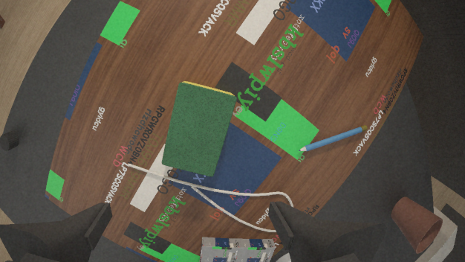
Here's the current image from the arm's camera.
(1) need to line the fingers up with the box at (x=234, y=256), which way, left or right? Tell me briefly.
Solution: The box at (x=234, y=256) lies to the gripper's right.
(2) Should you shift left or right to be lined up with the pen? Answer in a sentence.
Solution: Compared with the jaws, the pen is off to the right.
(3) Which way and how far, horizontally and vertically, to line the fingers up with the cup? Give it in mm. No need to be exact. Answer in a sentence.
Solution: To line the gripper up with the cup, it should move 397 mm to the right and 143 mm down.
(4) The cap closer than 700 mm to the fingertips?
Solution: Yep
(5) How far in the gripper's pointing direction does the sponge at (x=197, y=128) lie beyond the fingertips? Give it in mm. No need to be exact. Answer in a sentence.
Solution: For the fingertips to be even with the sponge at (x=197, y=128), the arm must advance 130 mm.
